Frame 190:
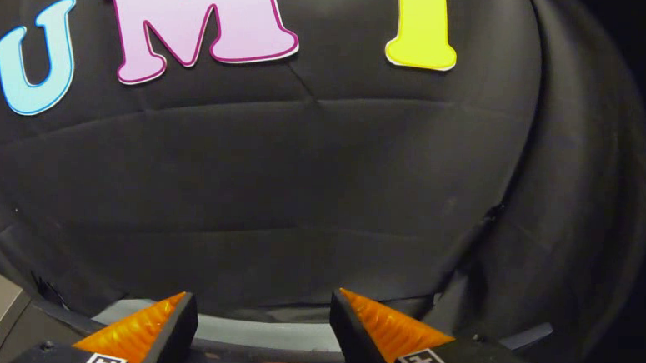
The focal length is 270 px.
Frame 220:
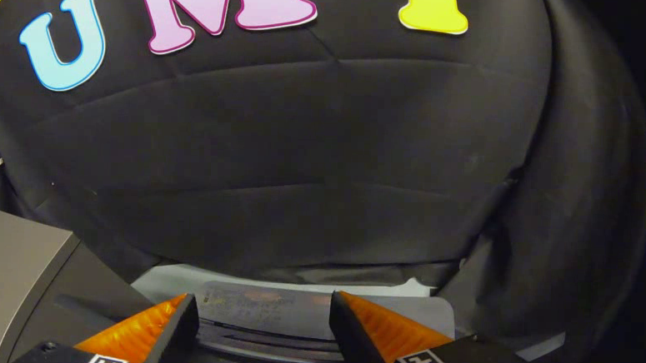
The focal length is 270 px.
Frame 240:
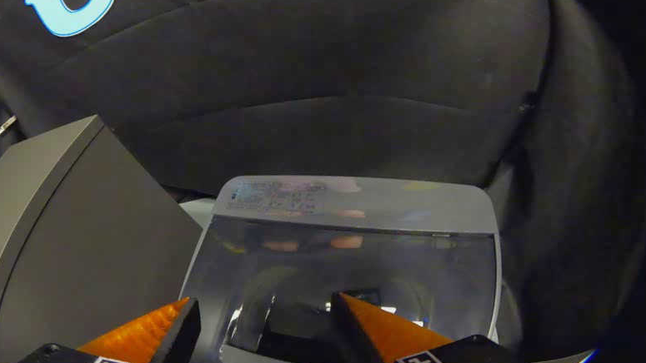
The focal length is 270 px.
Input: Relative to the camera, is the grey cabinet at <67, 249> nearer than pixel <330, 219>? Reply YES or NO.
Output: YES
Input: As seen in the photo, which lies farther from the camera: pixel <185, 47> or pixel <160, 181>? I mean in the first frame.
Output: Probably pixel <160, 181>.
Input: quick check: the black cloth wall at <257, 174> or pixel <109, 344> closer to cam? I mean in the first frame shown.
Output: Looks like pixel <109, 344>.
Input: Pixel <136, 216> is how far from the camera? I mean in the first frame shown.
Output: The camera is 560 millimeters from pixel <136, 216>.
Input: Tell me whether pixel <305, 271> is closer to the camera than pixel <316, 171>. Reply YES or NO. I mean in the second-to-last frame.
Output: NO
